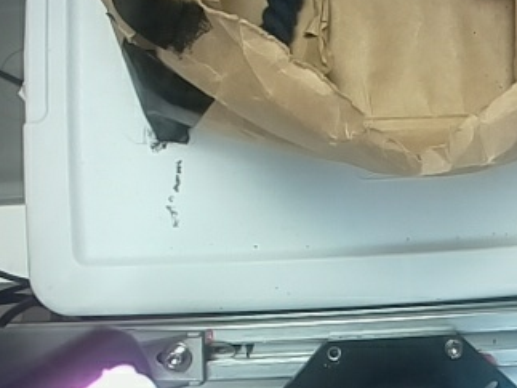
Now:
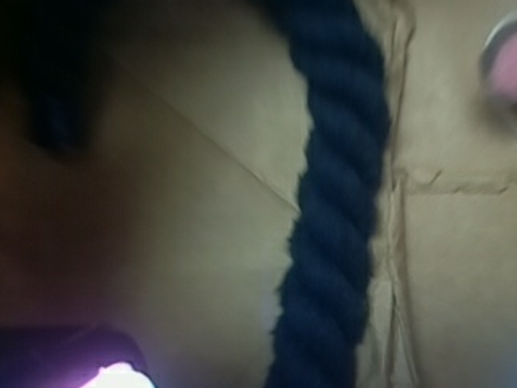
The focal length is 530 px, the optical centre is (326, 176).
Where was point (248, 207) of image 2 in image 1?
out of view
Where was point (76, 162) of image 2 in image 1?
out of view
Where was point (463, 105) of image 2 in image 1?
out of view
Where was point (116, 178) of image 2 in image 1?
out of view
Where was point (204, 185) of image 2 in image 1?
out of view
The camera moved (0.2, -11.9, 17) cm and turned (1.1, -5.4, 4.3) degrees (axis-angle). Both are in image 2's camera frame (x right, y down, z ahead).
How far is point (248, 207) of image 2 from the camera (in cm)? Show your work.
Same point in image 1: out of view, so can't triangulate
Depth by eye ≈ 12.7 cm
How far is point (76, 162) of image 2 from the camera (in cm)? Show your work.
Same point in image 1: out of view, so can't triangulate
Depth by eye ≈ 13.4 cm
